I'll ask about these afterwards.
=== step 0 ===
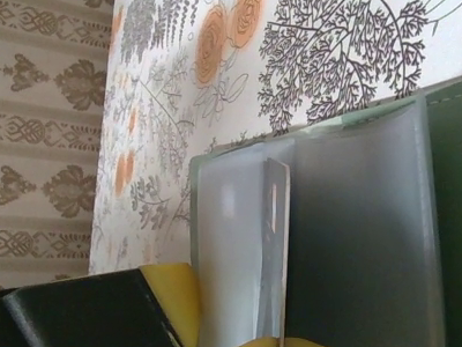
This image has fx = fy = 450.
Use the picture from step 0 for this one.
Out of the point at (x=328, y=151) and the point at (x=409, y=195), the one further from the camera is the point at (x=328, y=151).
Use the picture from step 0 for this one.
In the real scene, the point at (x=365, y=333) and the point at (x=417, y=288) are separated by 19 mm, point to point.
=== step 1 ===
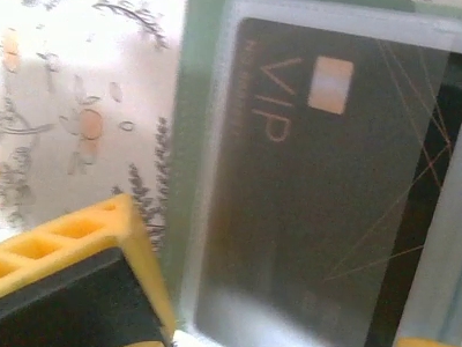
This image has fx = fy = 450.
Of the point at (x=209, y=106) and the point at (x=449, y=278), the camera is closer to the point at (x=449, y=278).
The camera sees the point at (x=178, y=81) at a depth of 139 mm.
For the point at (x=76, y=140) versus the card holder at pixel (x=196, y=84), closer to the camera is the card holder at pixel (x=196, y=84).
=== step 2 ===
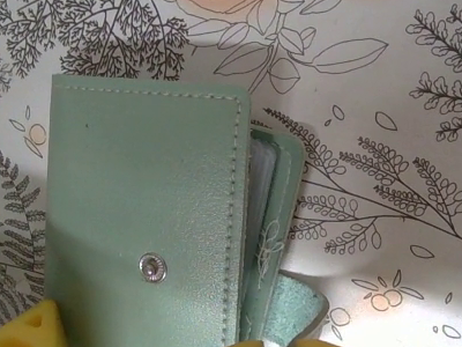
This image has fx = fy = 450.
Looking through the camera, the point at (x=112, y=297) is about 139 mm away.
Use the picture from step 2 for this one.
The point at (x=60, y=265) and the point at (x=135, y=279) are 31 mm apart.
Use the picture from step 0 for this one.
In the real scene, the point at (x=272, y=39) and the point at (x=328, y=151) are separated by 68 mm, point to point.
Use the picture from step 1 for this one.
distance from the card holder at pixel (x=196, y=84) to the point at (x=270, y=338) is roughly 75 mm
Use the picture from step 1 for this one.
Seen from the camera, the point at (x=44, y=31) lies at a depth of 177 mm.
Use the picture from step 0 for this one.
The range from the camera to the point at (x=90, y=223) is 615 mm.
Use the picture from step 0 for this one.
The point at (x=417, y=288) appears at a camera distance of 85 mm.
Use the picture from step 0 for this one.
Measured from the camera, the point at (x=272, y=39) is 166 mm away.
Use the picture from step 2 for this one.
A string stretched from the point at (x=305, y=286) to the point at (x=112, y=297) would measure 58 mm.
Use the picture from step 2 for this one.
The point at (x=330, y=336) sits 130 mm from the camera.
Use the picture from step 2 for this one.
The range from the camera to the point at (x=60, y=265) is 149 mm.
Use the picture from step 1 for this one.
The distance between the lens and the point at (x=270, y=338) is 124 mm.
